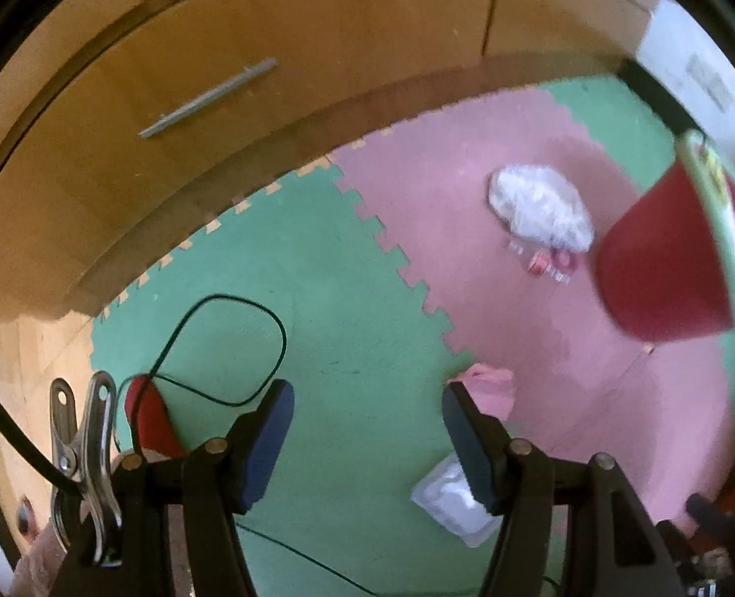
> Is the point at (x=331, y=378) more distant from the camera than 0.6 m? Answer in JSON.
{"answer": false}
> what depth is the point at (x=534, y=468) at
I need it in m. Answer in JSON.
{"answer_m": 0.063}
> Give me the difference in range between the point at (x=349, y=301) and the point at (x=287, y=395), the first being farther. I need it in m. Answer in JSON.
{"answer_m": 0.266}
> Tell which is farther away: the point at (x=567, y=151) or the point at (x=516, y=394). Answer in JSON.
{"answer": "point at (x=567, y=151)"}
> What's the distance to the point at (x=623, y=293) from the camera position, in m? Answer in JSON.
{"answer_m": 0.296}
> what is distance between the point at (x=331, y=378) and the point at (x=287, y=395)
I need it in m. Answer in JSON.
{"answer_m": 0.248}
